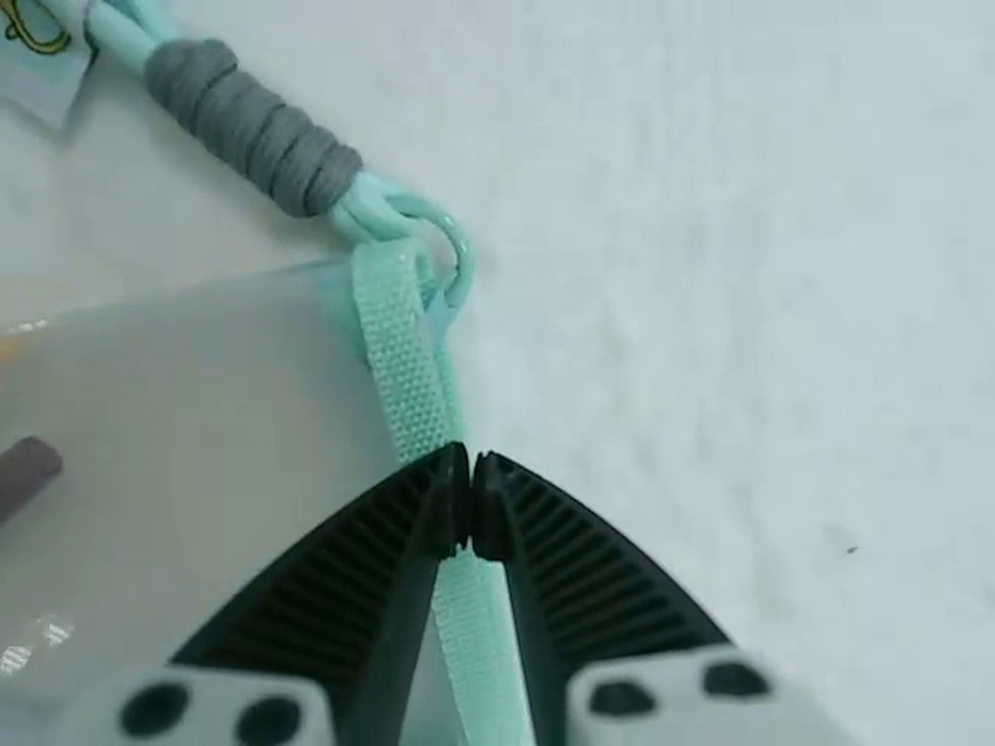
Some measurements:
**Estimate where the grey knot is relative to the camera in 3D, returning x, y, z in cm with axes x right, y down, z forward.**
(-5.0, -4.7, 13.2)

